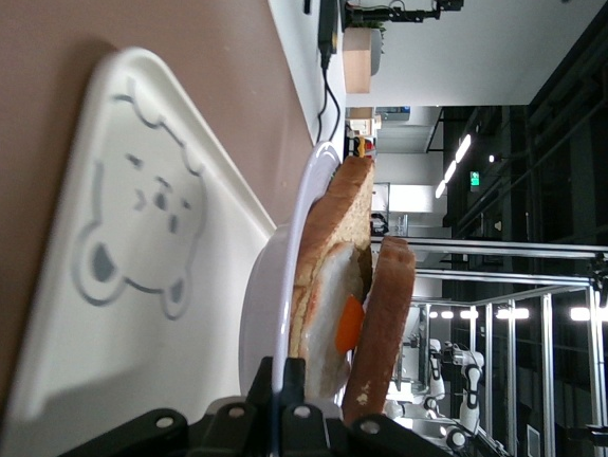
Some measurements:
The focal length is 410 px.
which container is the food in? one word Bowl
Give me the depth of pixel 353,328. 20.5 centimeters
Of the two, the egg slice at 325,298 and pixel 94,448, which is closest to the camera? pixel 94,448
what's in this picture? A sideways wrist-camera view of a gripper at a pale bowl holding bread, a fried egg and a sausage-like item, beside a white tray with a cartoon bear on it, with robot arms in the background.
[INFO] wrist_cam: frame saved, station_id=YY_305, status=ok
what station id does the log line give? YY_305
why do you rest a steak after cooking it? So it keeps its juices
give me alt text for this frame Robot gripper at a bowl of breakfast food next to a bear-print tray.
